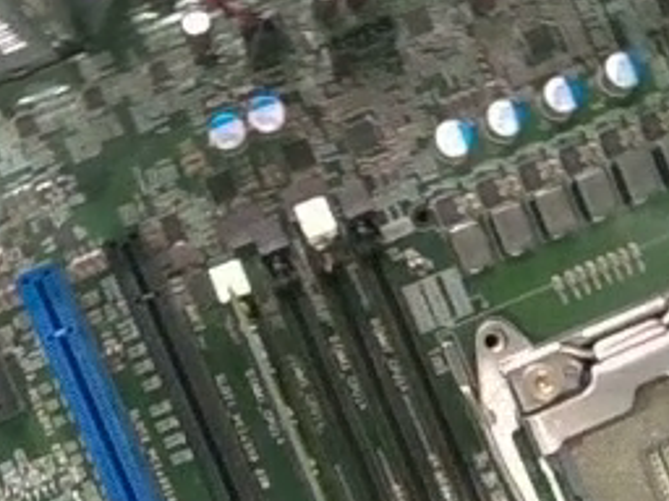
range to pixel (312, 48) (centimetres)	24.2
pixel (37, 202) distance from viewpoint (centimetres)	23.8
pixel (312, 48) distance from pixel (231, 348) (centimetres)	7.1
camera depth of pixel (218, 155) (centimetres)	23.9
